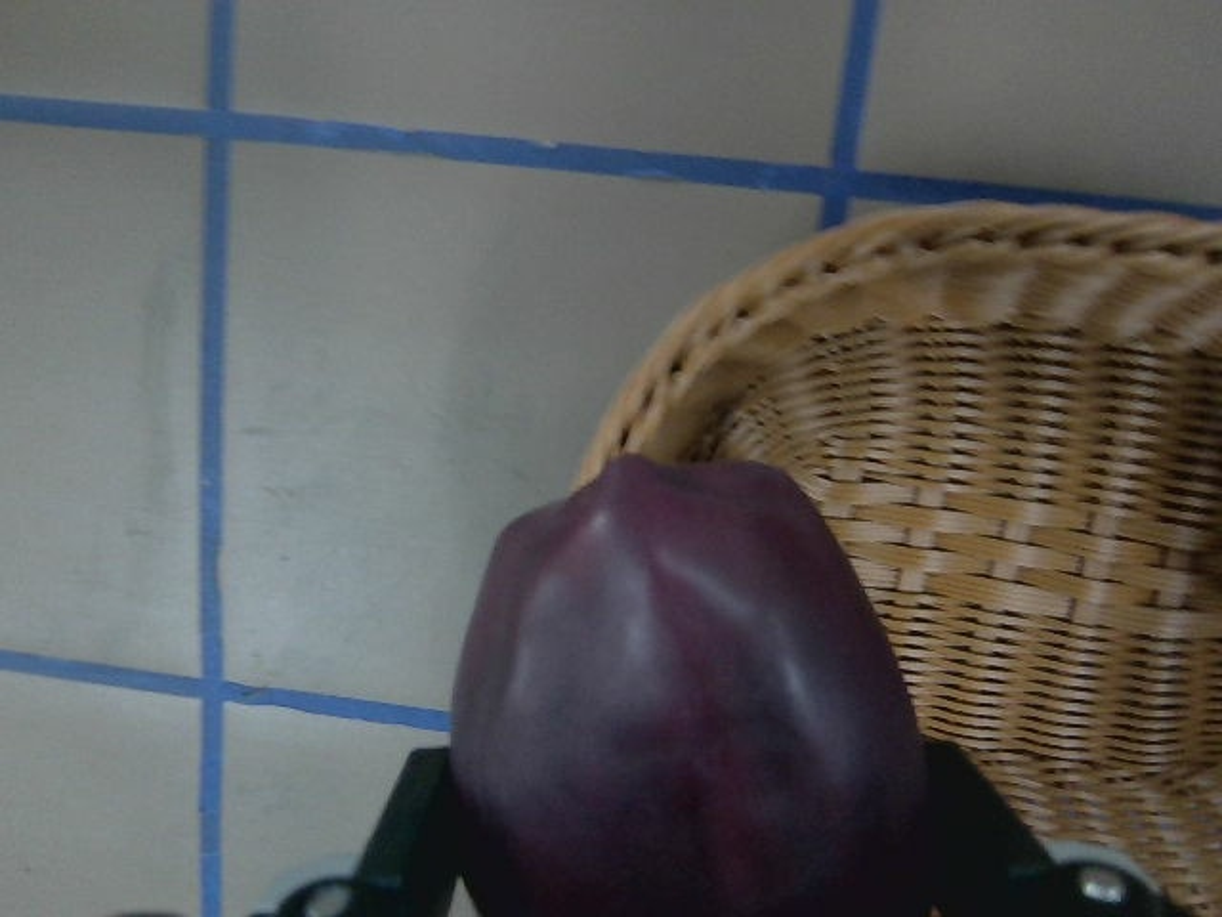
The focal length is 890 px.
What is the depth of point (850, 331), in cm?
32.5
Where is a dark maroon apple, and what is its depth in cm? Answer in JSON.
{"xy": [684, 740], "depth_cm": 12.7}
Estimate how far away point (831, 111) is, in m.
0.317
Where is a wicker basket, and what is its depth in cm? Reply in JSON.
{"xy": [986, 381], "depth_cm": 32.4}
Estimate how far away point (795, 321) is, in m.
0.298
